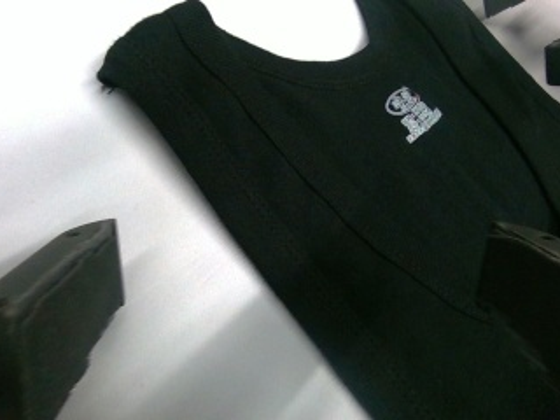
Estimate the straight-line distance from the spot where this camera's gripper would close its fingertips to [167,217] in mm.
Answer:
41

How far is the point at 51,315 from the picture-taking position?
2.41 inches

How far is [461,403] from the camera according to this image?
0.404 feet

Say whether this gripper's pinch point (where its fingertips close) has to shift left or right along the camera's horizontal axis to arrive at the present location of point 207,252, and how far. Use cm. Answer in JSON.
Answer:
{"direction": "left", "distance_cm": 2.8}

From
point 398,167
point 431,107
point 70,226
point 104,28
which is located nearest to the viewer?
point 70,226

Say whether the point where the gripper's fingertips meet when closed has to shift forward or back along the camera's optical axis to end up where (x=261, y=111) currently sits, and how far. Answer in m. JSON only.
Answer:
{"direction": "forward", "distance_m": 0.030}

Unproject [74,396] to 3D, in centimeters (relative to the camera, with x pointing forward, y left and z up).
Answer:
(9.0, 5.0, -4.5)

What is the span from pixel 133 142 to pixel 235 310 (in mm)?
63

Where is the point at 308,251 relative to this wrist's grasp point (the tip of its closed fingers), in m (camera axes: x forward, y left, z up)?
(0.013, -0.004, -0.006)

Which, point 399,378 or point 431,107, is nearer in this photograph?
point 399,378

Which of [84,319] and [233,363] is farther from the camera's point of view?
[233,363]

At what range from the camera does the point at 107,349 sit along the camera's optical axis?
96 millimetres

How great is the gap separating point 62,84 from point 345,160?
0.104m

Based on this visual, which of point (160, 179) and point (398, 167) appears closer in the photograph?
point (160, 179)

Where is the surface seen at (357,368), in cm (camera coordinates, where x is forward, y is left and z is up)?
(11.6, -2.4, -4.8)

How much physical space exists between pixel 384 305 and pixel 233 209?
0.060 metres

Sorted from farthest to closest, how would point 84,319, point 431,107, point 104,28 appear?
1. point 431,107
2. point 104,28
3. point 84,319

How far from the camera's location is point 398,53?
0.193m

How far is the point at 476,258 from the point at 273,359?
94mm

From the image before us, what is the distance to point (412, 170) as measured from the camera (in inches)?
6.34

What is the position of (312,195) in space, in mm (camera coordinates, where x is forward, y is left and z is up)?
(137, -11, 5)

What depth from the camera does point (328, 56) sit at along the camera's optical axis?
17.6 centimetres

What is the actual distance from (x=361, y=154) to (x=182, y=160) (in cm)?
7.2

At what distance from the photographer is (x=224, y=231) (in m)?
0.121

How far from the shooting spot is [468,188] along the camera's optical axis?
0.170 metres

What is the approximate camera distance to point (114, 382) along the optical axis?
0.093m
